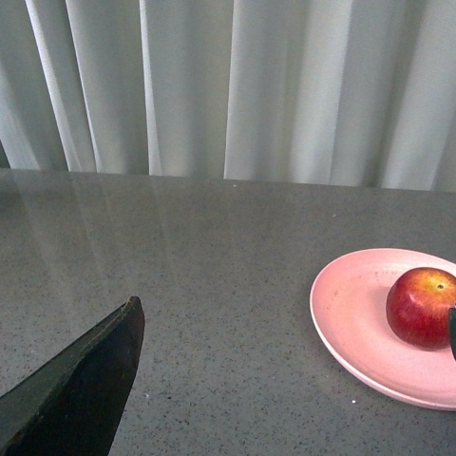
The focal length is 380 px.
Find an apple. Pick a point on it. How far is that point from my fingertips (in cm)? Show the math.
Where the fingertips would meet: pixel (291, 313), depth ≈ 10.2 cm
Apple: pixel (422, 296), depth ≈ 36.1 cm
Forward = object depth - fingertip depth = 36.1 - 10.2 = 25.9 cm
Right of the fingertips ≈ 14.8 cm
Down from the fingertips ≈ 3.9 cm
Distance = √(forward² + right² + down²) = √(25.9² + 14.8² + 3.9²) = 30.1 cm
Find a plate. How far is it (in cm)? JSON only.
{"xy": [350, 289], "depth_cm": 46.0}
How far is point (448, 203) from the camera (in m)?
0.671
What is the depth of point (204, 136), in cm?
71.2
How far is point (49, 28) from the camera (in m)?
0.616
